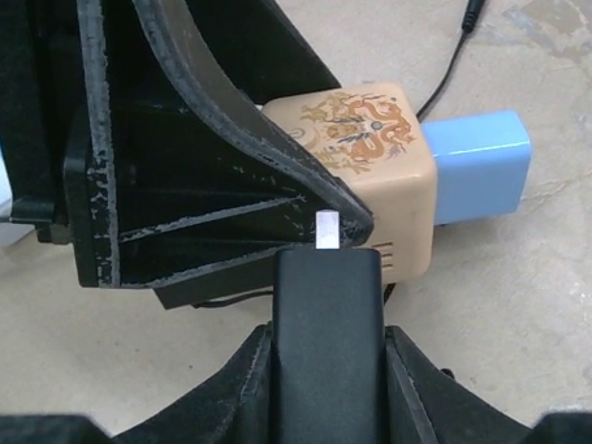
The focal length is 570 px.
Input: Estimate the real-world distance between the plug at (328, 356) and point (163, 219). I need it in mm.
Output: 57 millimetres.
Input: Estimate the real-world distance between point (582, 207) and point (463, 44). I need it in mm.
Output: 103 millimetres.
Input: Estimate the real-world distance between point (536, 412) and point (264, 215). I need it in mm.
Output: 146 millimetres.
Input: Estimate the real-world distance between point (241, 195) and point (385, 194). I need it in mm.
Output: 50 millimetres.
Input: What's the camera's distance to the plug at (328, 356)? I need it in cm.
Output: 12.2 centimetres.
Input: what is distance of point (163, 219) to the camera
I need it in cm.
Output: 14.9 centimetres.
